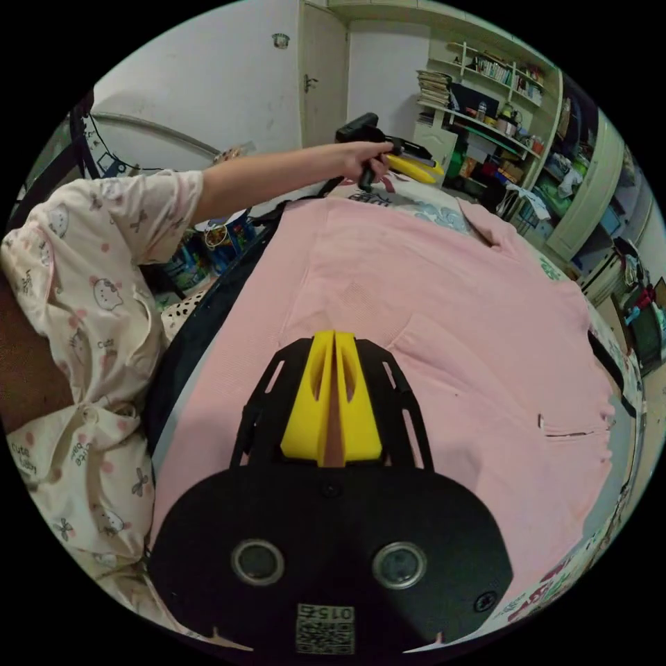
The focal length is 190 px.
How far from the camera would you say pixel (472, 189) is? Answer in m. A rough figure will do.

1.80

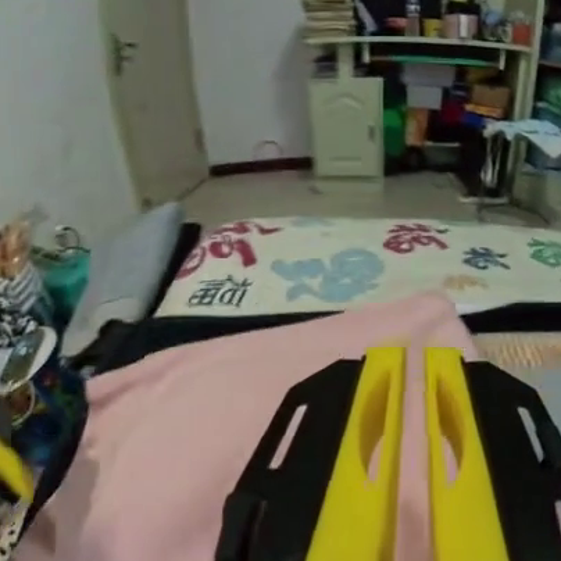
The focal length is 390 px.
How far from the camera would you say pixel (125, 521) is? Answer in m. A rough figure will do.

0.34

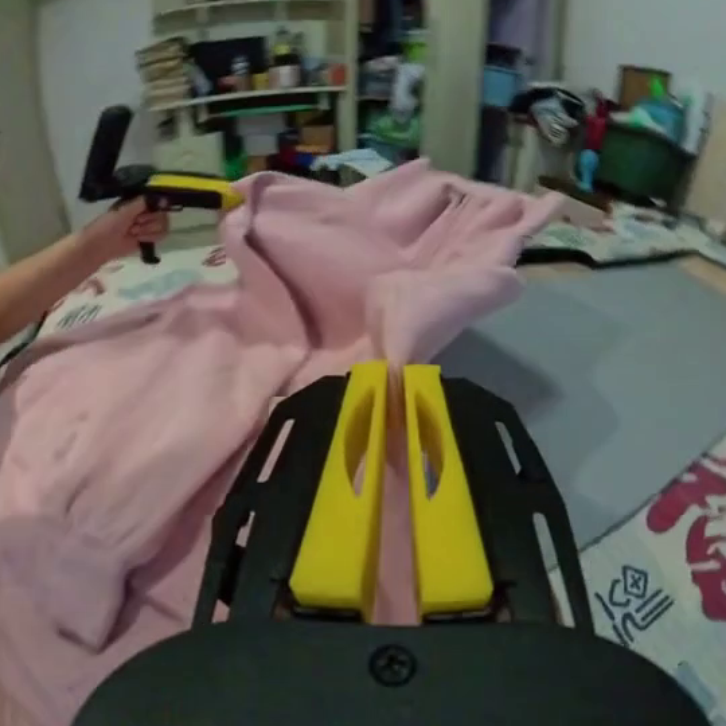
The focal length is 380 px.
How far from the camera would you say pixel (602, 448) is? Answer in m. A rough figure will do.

0.43

